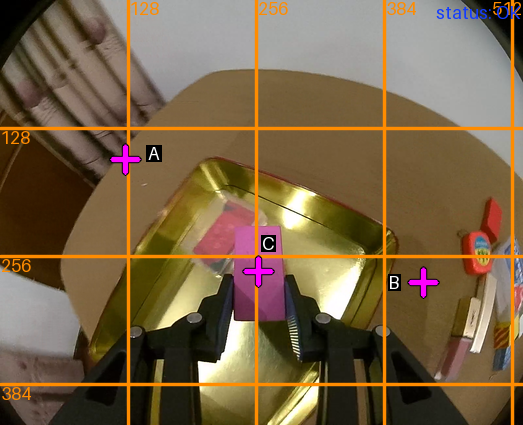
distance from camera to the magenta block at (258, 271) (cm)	12.2
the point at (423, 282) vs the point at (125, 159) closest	point at (423, 282)
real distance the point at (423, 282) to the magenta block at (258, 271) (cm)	18.5
